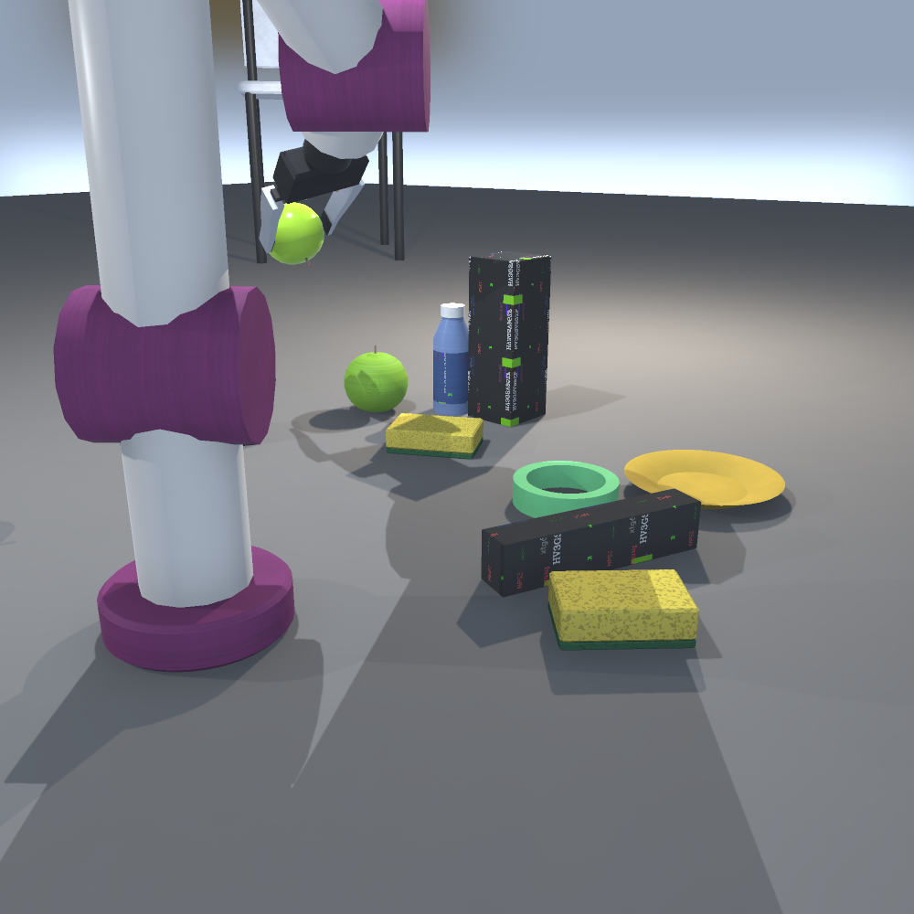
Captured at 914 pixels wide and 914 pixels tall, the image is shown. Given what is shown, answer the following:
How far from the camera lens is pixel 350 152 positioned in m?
0.777

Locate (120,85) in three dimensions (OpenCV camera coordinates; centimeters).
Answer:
(-18.8, -20.7, 50.0)

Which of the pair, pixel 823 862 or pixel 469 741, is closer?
pixel 823 862

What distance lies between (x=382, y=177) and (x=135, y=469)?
238.8 cm

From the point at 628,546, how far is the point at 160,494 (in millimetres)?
369

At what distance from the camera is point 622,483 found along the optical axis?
3.008 ft

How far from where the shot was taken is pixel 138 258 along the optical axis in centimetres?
52.8

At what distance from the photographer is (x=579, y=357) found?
1.430 metres

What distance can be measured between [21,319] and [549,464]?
4.117 ft

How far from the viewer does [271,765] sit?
506mm

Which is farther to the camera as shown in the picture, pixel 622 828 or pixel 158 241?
pixel 158 241

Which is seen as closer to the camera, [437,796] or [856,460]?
[437,796]

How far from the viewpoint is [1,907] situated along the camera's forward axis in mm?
413

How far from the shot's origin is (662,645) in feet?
2.034

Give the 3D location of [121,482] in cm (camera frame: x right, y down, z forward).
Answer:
(-34.2, 2.6, 91.4)

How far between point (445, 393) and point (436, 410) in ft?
0.098

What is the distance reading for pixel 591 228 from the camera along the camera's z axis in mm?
3408
